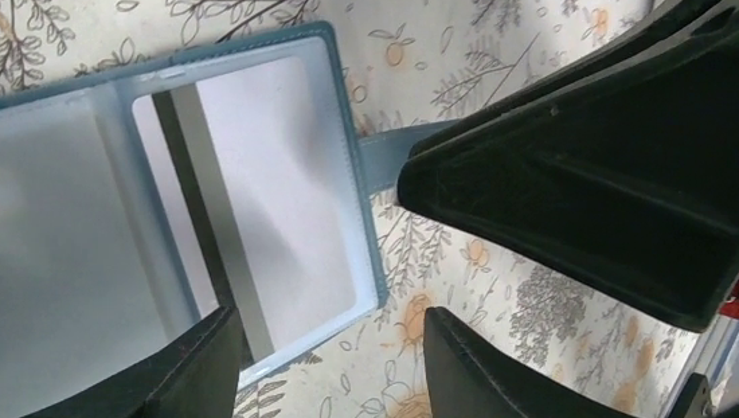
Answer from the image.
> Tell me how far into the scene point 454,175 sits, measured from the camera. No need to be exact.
15 centimetres
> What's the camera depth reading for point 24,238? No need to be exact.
13 centimetres
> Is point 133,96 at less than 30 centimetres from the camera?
Yes
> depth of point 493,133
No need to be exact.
14 centimetres
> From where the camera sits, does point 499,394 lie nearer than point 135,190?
Yes
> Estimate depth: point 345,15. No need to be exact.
20 centimetres
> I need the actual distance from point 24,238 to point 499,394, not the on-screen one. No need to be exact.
11 centimetres
